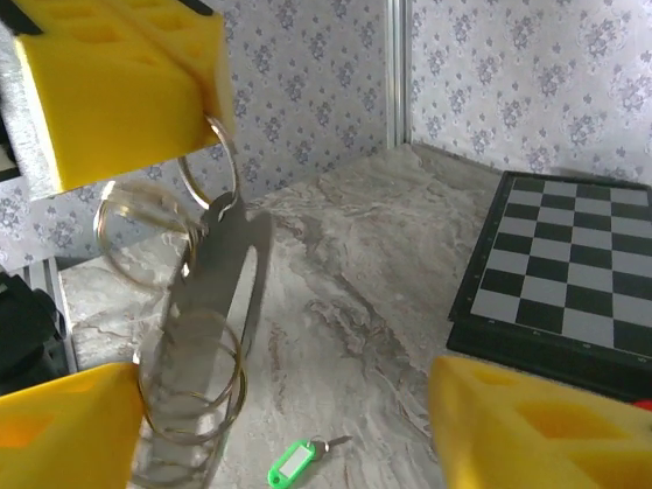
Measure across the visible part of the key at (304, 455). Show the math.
Physical span ≈ 2.4 cm
Opposite edges: (294, 442), (312, 464)
Span in pixels = √((312 - 294)² + (464 - 442)²) = 28 px
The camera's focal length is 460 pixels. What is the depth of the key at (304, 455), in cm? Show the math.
Depth = focal length · physical span / span in pixels = 460 · 2.4 / 28 = 39.4 cm
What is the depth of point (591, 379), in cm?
40.6
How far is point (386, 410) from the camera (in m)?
0.420
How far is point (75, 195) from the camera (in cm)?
72.1
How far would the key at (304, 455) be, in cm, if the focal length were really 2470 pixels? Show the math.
Depth = focal length · physical span / span in pixels = 2470 · 2.4 / 28 = 211.7 cm
